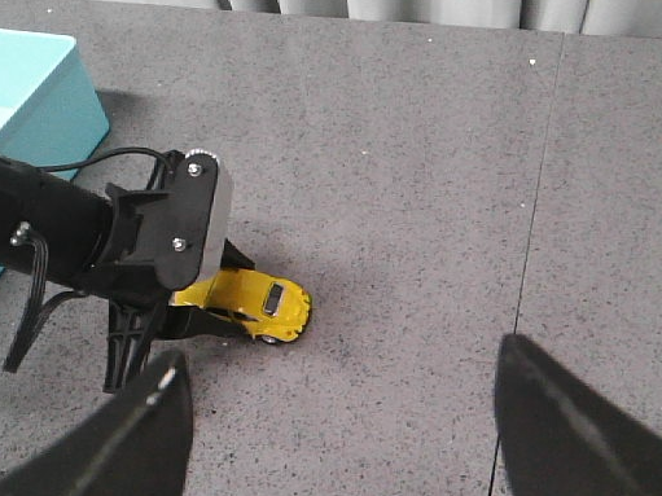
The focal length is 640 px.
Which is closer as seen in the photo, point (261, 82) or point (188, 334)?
point (188, 334)

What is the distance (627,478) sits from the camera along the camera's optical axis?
71 mm

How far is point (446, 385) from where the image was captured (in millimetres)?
438

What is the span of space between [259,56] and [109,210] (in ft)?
1.23

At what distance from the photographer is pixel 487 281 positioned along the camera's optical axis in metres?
0.48

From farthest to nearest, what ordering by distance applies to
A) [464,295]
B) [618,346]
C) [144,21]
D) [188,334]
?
1. [144,21]
2. [464,295]
3. [618,346]
4. [188,334]

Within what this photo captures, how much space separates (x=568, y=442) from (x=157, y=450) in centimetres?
5.7

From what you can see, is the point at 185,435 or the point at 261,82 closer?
the point at 185,435

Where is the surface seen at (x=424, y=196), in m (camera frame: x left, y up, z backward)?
(-0.079, 0.044, -0.538)

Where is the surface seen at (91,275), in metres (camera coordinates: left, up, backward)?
(0.129, -0.014, -0.347)

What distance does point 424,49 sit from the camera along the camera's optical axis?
2.134 feet

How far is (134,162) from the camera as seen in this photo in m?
0.61

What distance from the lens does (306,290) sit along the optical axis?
49.9 cm

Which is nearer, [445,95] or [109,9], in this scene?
[445,95]

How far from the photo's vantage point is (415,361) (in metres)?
0.45

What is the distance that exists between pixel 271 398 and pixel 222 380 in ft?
0.13

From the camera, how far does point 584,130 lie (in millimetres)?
555

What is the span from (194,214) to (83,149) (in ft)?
1.08

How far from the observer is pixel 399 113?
1.973ft

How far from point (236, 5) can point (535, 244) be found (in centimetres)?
46.4

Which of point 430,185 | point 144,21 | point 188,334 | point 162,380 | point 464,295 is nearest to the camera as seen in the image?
point 162,380

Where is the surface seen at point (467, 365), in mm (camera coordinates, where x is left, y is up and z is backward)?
(-94, -81, -444)

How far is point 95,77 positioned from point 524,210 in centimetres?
48.2
